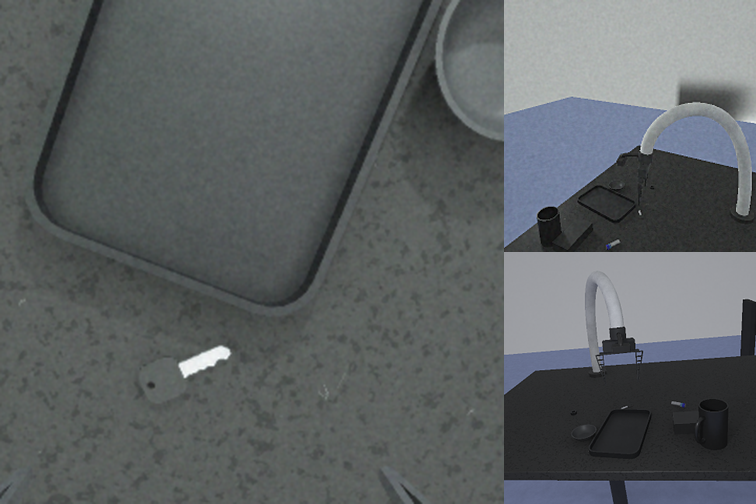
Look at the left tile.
Measure the key at (174, 373) to the surface at (118, 16), straight line. Report lengths in cm.
Roughly 17.1 centimetres
What is the true 3D distance from the surface at (17, 36) to the surface at (26, 305)? Report lengths in cm.
Roughly 12.5 centimetres
quick q: the surface at (118, 16) under 30 centimetres from the cam? Yes or no?
Yes
Please estimate how far the surface at (401, 268) lies from the surface at (217, 108). Report lengths in cm.
Roughly 12.2 centimetres
What's farther from the viewpoint: the key at (174, 373) or the surface at (502, 458)?
The surface at (502, 458)
How far back from the lens is the surface at (217, 108)? Report lengths in cm.
Roughly 22.0 centimetres
Can you tell how far the surface at (26, 305) is from the camera? Report lengths in cm.
Roughly 21.2 centimetres
